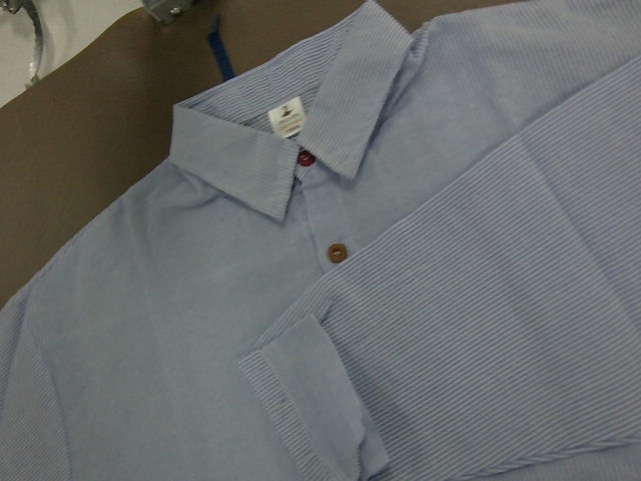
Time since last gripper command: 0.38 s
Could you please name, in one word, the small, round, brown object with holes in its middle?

Button

In three-dimensional space, how far apart are the brown button at (338, 254) and point (286, 204)? Round it. Answer in a sentence.

It comes to 0.05 m.

In the actual world, point (260, 211) is how far from point (259, 384)? Round it. Answer in a sentence.

It comes to 0.12 m.

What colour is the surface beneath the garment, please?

Dark brown

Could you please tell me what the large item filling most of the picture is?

It is a long-sleeved, collared shirt.

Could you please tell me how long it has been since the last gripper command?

It has been 0.38 s since the last gripper command.

